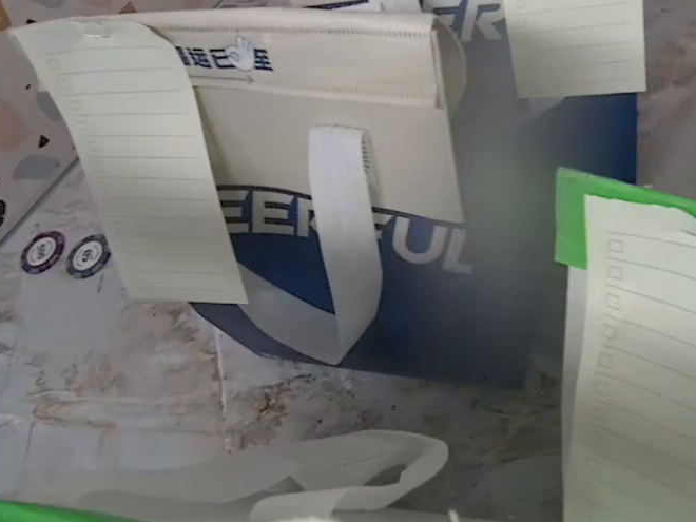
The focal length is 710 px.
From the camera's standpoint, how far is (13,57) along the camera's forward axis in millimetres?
735

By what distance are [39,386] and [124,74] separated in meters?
0.344

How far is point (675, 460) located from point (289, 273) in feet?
0.762

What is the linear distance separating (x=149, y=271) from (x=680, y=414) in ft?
0.894

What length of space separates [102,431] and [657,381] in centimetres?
44.5

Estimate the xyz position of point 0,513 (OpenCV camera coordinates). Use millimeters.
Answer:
(-89, 61, 208)

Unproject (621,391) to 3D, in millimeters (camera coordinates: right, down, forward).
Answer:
(88, 39, 215)

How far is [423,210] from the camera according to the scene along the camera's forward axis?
12.10 inches

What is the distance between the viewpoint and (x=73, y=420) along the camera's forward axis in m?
0.569

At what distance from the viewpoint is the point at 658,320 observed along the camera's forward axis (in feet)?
0.648

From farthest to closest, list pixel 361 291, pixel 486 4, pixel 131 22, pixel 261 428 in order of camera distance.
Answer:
pixel 261 428
pixel 486 4
pixel 361 291
pixel 131 22

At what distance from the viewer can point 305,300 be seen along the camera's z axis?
1.333 ft

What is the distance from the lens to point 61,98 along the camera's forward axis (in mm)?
346

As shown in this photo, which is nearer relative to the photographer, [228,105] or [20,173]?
[228,105]

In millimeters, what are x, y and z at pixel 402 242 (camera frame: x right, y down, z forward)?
(27, -9, 328)

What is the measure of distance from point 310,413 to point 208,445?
0.075 m

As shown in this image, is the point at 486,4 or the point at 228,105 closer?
the point at 228,105

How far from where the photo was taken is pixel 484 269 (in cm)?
32.4

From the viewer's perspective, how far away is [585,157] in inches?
16.35

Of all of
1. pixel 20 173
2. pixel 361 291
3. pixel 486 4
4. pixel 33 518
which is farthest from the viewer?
pixel 20 173

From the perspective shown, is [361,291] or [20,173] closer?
[361,291]

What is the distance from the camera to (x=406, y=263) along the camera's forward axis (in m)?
0.337

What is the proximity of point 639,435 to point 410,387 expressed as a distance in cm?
26.6
